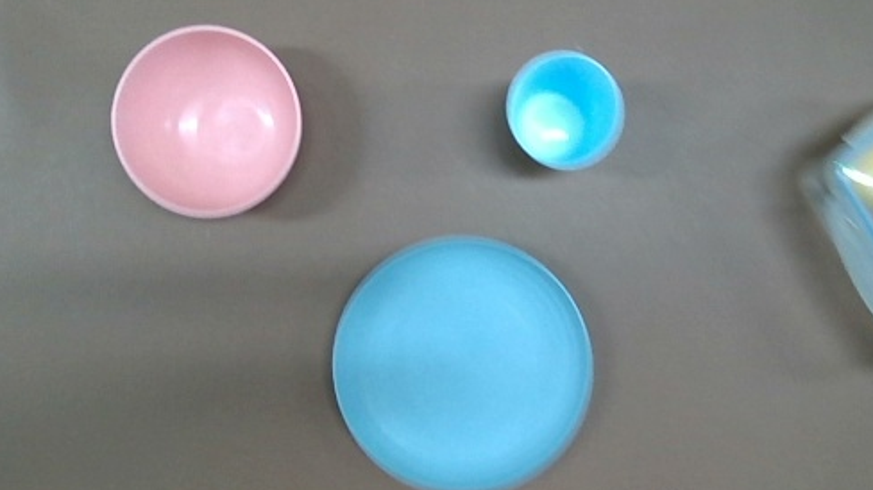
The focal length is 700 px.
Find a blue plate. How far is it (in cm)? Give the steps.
Pixel: (464, 365)
Opposite edges: (331, 366), (593, 366)
Size in the image = 593 - 331 = 262 px
Actual size ≈ 20.5 cm
Depth = focal length * actual size / size in the image = 700 * 20.5 / 262 = 54.8 cm
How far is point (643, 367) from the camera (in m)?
0.55
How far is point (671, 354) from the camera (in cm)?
55.3
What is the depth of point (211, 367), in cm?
55.0
